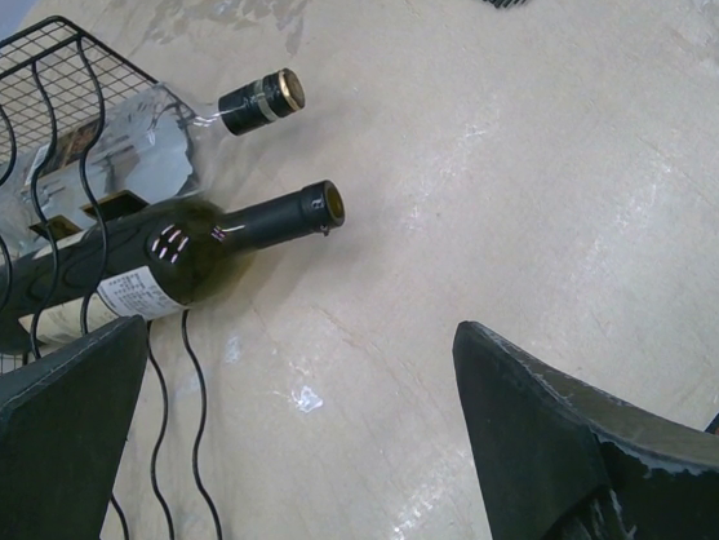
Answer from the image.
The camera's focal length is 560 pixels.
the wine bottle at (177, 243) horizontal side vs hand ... Left
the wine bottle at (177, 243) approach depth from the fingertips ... 5.9 in
